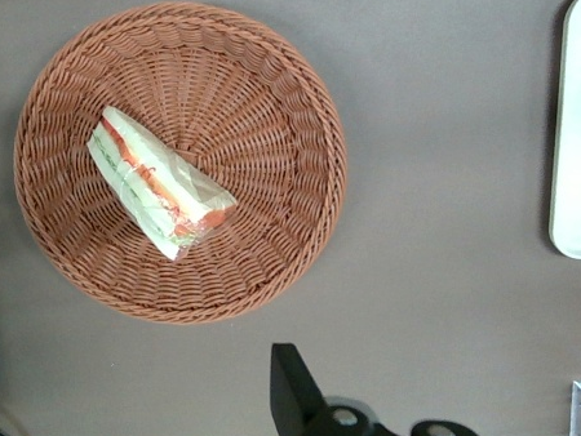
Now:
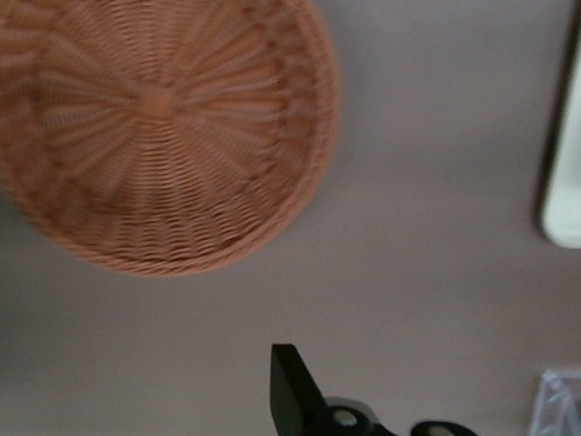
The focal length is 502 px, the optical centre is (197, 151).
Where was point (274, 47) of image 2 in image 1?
[282, 104]
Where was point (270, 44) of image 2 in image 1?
[278, 102]
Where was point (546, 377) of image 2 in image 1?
[577, 386]
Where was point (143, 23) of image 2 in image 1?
[161, 95]
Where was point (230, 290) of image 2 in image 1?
[263, 329]
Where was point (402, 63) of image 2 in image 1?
[399, 106]
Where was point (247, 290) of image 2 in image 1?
[279, 327]
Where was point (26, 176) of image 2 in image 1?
[67, 242]
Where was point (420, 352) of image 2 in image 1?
[449, 372]
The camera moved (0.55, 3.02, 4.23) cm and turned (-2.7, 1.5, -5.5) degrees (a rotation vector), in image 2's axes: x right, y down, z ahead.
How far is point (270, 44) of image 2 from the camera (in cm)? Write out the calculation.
In image 1: (278, 102)
Lens distortion: small
With the camera's turn undone = (278, 102) rotated by (2.7, -1.5, 5.5) degrees = (270, 86)
Disparity in y = 86 − 44 = 42 px
Pixels from centre = 86 − 151 = -65 px
Depth = (focal length × move down − pixels from centre × move ahead) ÷ disparity = (502 × 3.02 − (-65) × 4.23) ÷ 42 = (1516.04 − (-274.95)) ÷ 42 = 1790.99 ÷ 42 = 42.6 cm
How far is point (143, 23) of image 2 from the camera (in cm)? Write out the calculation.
In image 1: (161, 95)
Lens distortion: small
With the camera's turn undone = (161, 95) rotated by (2.7, -1.5, 5.5) degrees = (154, 67)
Disparity in y = 67 − 23 = 44 px
Pixels from centre = 67 − 151 = -84 px
Depth = (focal length × move down − pixels from centre × move ahead) ÷ disparity = (502 × 3.02 − (-84) × 4.23) ÷ 44 = (1516.04 − (-355.32)) ÷ 44 = 1871.36 ÷ 44 = 42.5 cm
